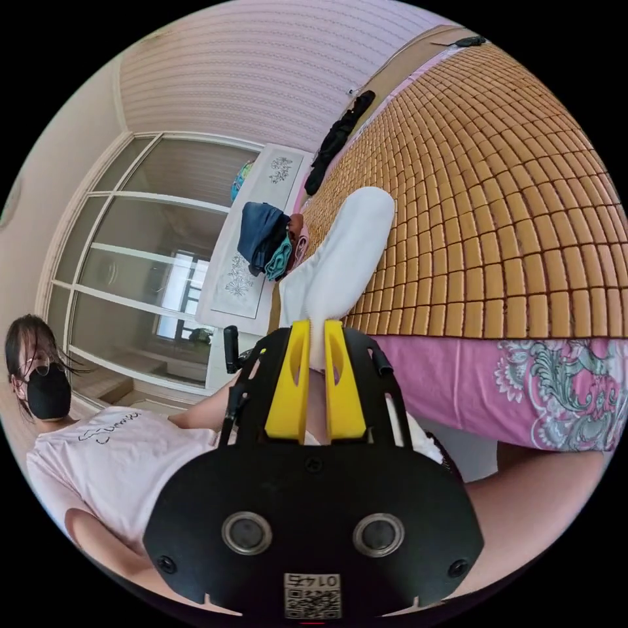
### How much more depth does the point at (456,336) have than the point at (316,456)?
11.3 centimetres

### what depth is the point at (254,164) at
122.7 centimetres

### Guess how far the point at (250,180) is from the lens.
121.4 centimetres

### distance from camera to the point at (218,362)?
122.2 centimetres

